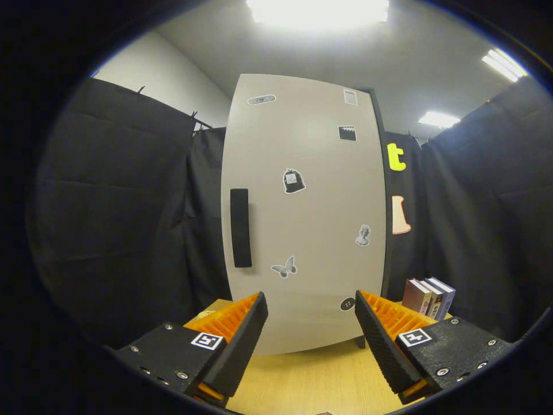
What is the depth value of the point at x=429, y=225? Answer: Roughly 841 mm
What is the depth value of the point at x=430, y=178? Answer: Roughly 852 mm
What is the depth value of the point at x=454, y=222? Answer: Roughly 643 mm
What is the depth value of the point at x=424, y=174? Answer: Roughly 904 mm
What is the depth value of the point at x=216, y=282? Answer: Roughly 838 mm
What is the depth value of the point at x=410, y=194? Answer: Roughly 949 mm
